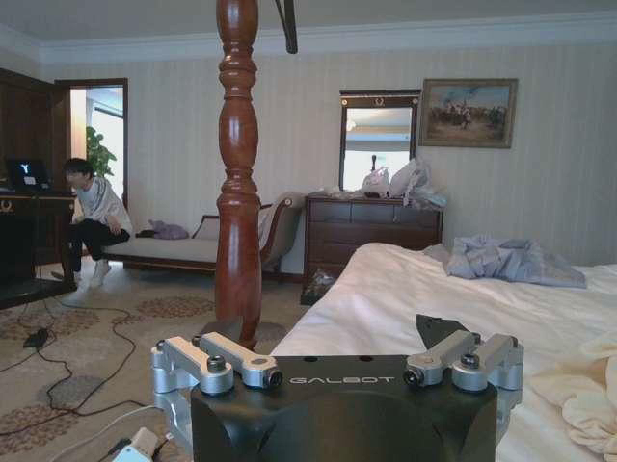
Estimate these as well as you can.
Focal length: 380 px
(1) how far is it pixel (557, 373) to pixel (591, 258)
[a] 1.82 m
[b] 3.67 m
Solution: [b]
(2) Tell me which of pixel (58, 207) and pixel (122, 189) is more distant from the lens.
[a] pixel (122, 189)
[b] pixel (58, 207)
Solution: [a]
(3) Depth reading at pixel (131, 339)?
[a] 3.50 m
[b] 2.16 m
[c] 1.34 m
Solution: [b]
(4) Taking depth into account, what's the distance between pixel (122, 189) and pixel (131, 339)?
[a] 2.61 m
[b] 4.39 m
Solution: [a]
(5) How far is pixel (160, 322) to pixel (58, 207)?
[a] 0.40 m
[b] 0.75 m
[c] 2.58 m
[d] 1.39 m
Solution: [d]
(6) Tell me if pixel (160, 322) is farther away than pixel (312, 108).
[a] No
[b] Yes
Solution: [a]
